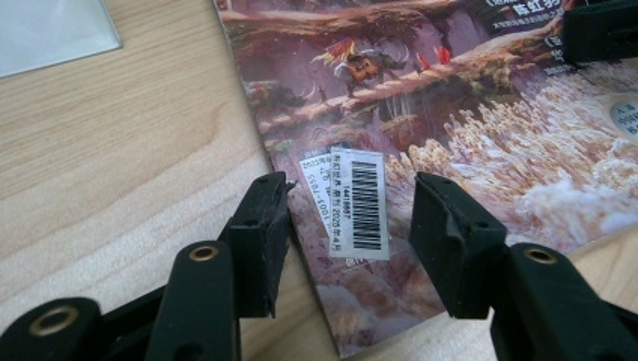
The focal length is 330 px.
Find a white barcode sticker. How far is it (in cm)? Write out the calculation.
Location: (357, 229)
Opposite edges: (331, 203), (384, 203)
Apparent size = 384 - 331 = 53 px
Actual size ≈ 1.6 cm
Depth = focal length · actual size / apparent size = 330 · 1.6 / 53 = 10.0 cm
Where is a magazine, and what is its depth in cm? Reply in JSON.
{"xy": [402, 87], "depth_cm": 12.8}
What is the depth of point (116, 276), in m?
0.10
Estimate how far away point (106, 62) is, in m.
0.13
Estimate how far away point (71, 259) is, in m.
0.10
